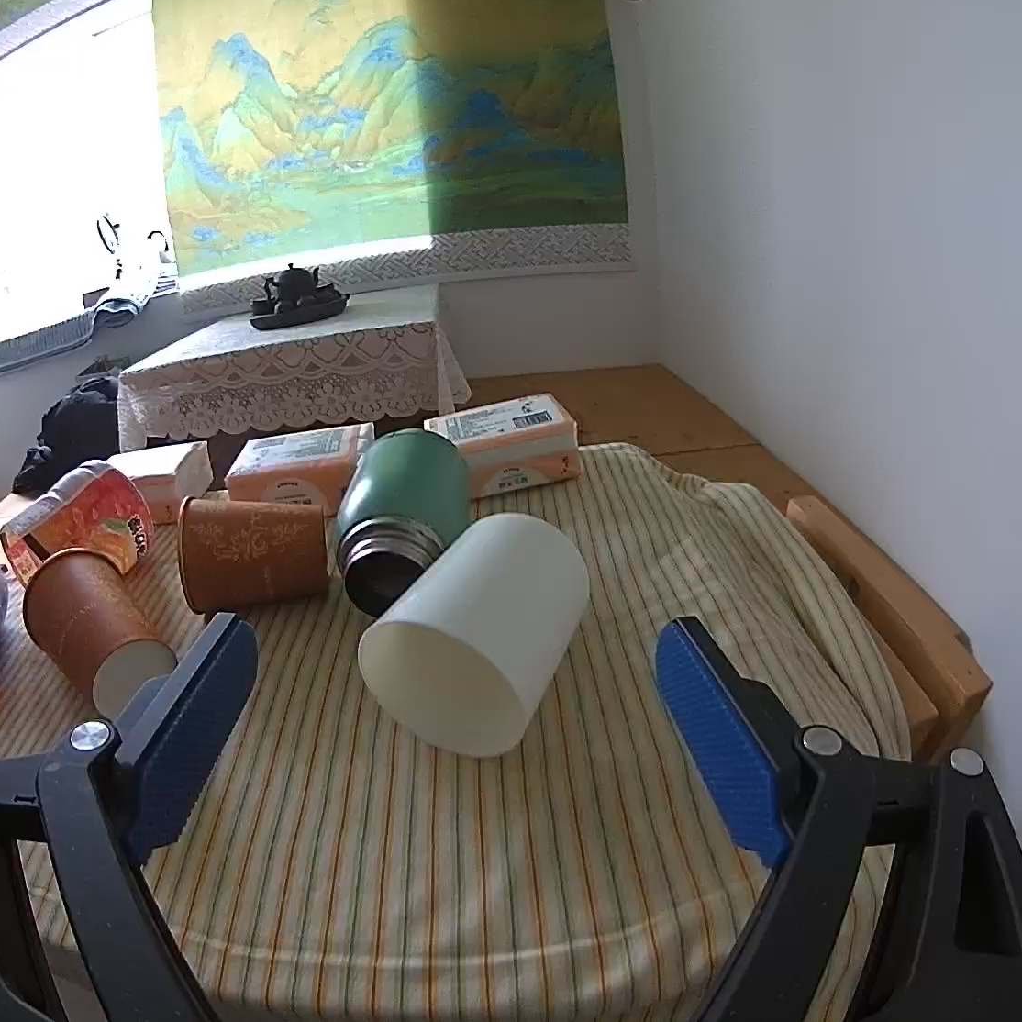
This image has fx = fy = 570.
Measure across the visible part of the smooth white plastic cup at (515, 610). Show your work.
Real span ≈ 11.2 cm
Opposite edges: (404, 726), (576, 548)
Apparent span = √((576 - 404)² + (726 - 548)²) = 248 px
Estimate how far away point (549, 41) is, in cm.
137.1
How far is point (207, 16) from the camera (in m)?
1.274
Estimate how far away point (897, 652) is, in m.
0.262
